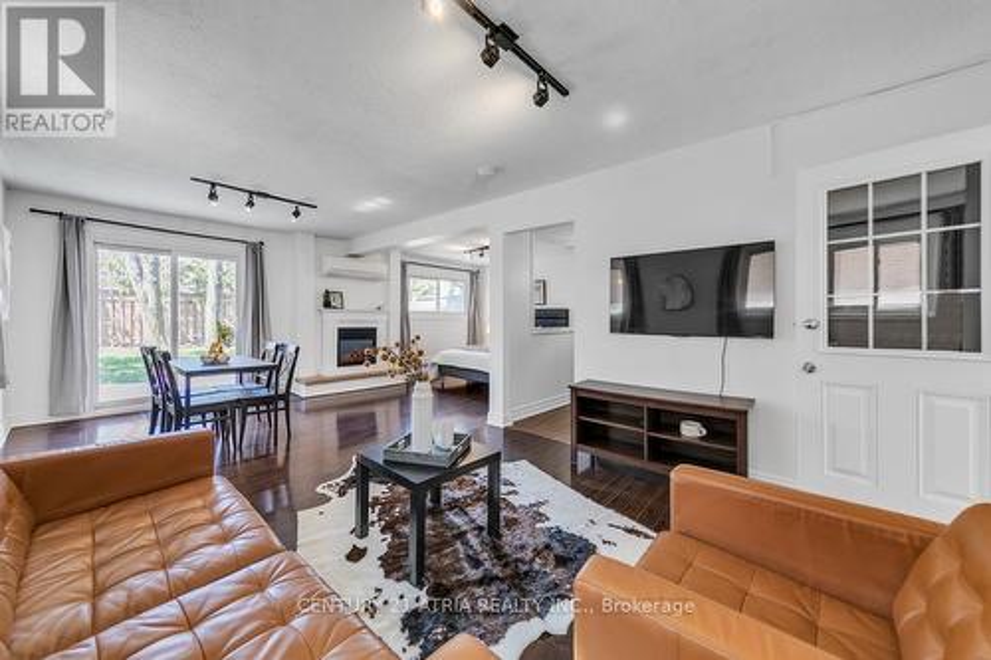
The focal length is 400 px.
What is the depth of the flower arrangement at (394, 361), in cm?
214.1
